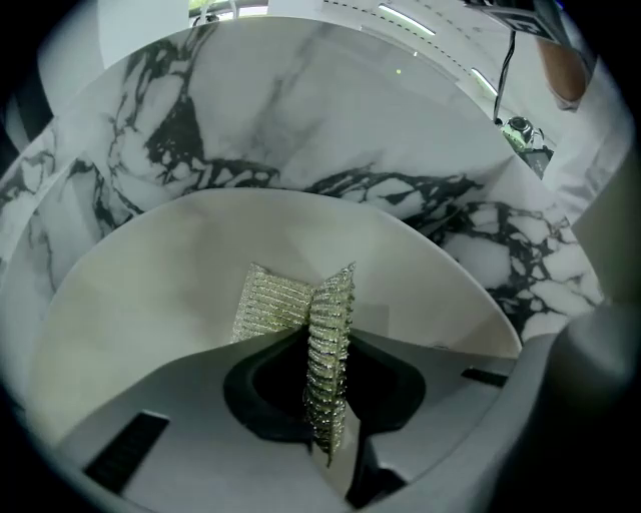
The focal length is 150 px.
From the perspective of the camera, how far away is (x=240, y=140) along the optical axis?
0.06m

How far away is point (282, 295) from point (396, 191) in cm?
11.2

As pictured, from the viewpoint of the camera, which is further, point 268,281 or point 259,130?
point 268,281

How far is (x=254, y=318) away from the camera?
10.9cm

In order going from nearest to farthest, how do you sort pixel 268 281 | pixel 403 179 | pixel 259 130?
pixel 259 130 < pixel 403 179 < pixel 268 281

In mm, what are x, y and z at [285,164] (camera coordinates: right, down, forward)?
(-19, -52, 80)

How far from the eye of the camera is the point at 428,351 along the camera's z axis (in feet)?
0.18

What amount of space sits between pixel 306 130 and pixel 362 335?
11.4 centimetres

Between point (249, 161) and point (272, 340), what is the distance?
103 mm

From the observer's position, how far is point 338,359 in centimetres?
7.3

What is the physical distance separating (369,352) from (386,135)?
0.359 ft

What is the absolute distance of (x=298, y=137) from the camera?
0.216 feet

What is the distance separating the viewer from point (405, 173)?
8.2 centimetres

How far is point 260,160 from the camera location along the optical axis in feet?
0.25

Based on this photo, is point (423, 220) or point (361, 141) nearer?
point (361, 141)

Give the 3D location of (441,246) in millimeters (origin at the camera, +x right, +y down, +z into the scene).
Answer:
(118, -7, 124)

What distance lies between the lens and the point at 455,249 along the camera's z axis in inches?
4.26
